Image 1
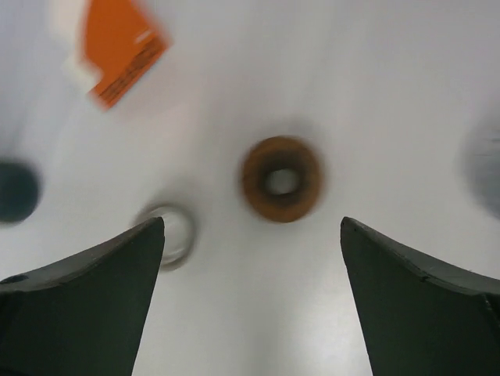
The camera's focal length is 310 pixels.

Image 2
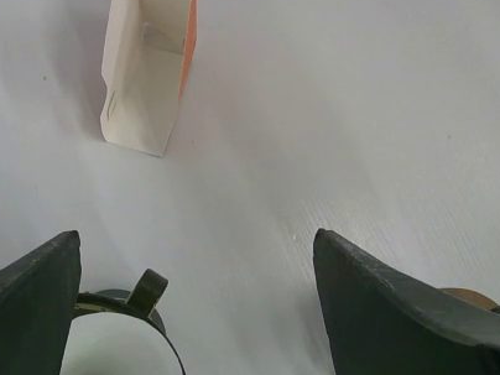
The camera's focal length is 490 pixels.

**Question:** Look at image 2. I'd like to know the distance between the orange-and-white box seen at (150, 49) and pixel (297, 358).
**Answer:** 0.317 m

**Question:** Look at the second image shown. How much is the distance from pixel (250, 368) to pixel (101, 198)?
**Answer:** 0.202 m

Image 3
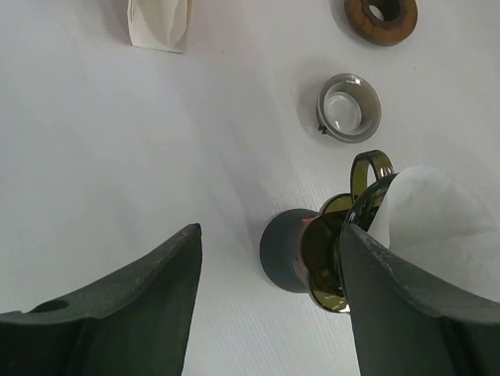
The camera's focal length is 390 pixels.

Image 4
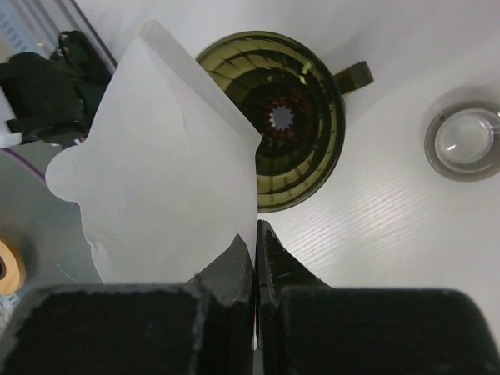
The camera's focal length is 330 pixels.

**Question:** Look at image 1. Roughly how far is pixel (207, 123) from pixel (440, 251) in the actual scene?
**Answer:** 0.311 m

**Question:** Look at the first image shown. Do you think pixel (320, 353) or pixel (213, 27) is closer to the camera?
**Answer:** pixel (320, 353)

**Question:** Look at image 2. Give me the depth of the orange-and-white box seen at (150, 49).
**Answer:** 0.455 m

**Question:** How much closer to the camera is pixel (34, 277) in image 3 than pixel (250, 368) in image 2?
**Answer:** 0.065 m

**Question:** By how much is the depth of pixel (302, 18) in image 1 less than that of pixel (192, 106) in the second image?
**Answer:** 0.063 m

